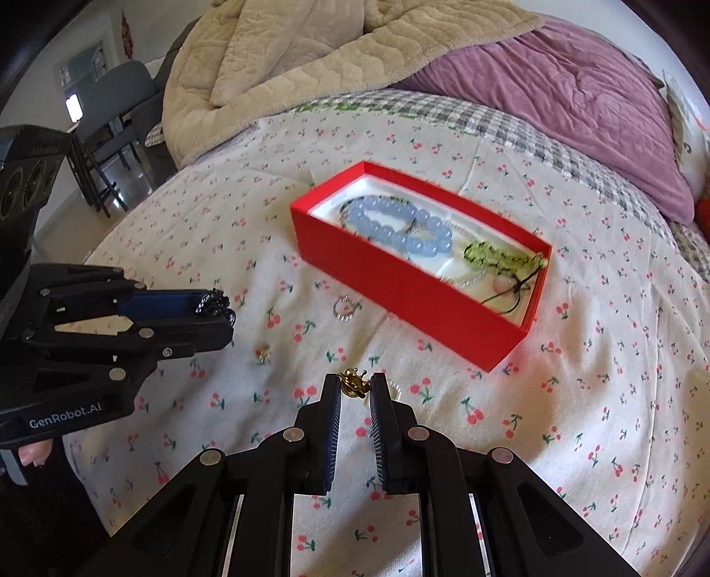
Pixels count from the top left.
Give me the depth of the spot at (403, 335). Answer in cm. 18.4 centimetres.
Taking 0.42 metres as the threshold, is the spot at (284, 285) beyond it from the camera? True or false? False.
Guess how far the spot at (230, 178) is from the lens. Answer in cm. 32.8 centimetres.
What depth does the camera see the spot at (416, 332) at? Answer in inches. 7.3 inches.
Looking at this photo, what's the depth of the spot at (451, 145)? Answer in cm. 29.5 centimetres.
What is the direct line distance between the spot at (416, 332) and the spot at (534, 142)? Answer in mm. 376 millimetres.
